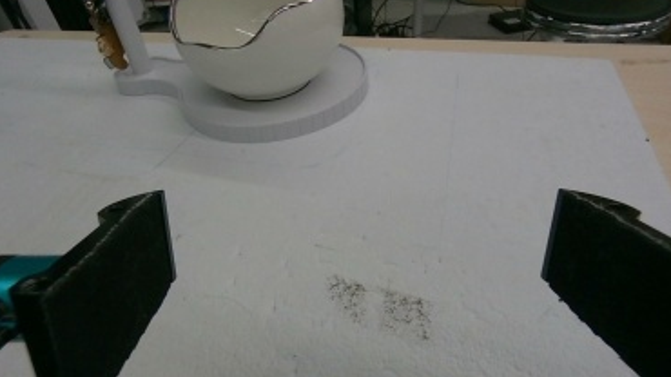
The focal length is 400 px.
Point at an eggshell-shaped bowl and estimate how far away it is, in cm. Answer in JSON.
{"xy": [247, 48], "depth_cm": 26.2}
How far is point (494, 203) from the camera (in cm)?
23.0
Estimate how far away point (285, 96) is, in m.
0.321
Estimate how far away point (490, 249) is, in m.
0.206
